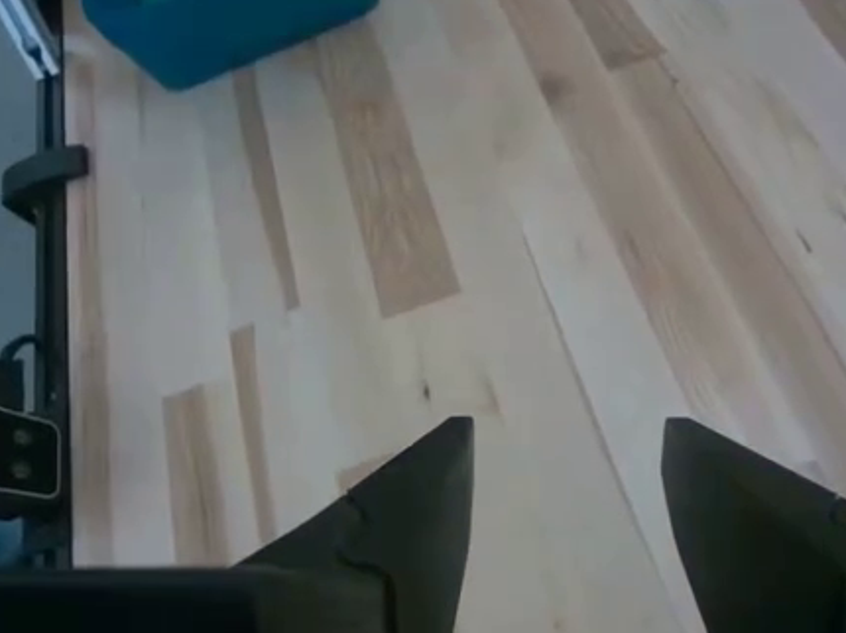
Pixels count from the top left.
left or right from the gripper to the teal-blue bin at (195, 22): left
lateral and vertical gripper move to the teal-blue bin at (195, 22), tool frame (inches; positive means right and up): [-8, 4]
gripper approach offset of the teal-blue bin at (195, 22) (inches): 14
